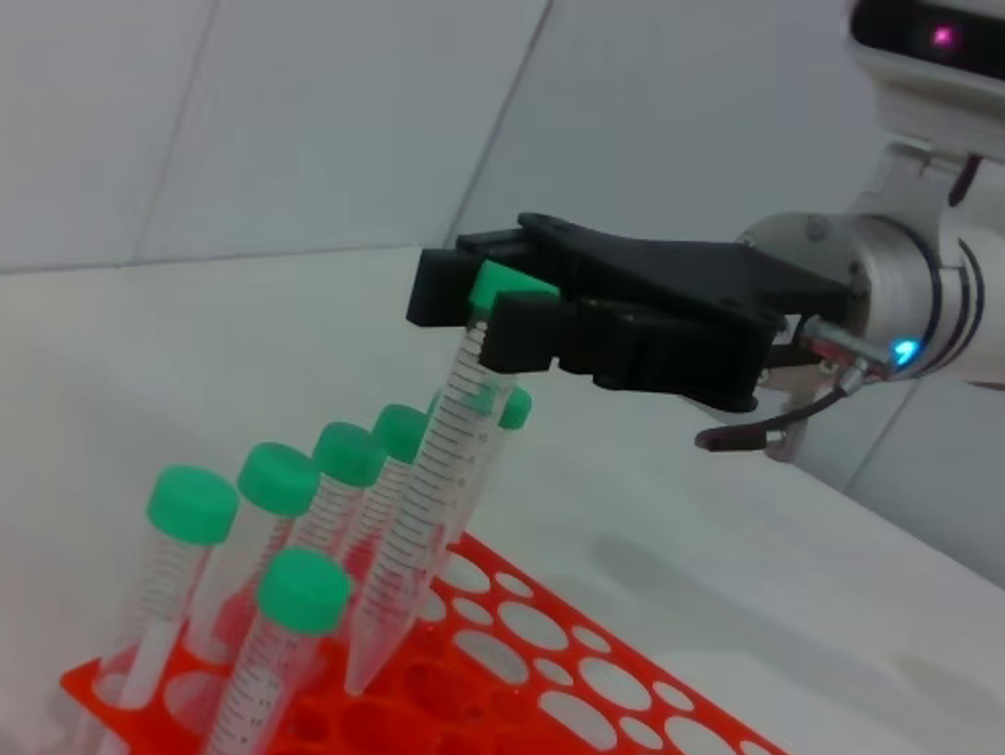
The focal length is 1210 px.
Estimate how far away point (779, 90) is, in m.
0.921
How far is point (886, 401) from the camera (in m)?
0.940
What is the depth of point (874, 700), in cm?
65.2
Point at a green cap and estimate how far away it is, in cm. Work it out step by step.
Position in the image: (194, 503)
Endpoints: (154, 486), (231, 524)
Size in the image = √((231 - 154)² + (524 - 486)²) = 86 px
Physical size ≈ 2.1 cm
Depth = focal length · physical size / size in the image = 1210 · 2.1 / 86 = 29.5 cm
